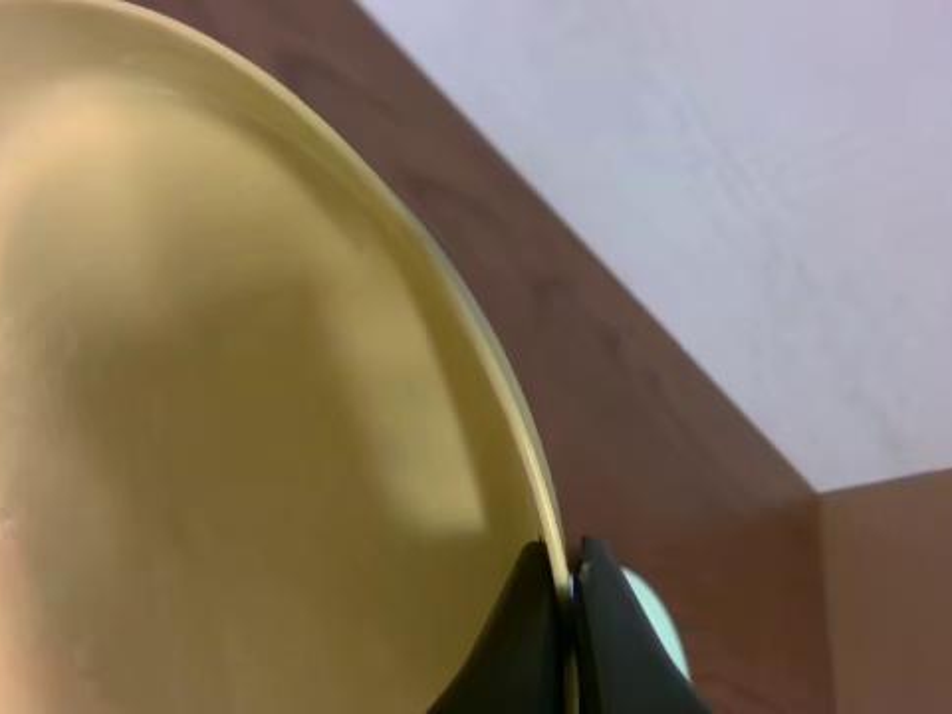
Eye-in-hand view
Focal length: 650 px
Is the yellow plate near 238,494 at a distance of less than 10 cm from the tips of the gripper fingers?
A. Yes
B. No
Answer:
A
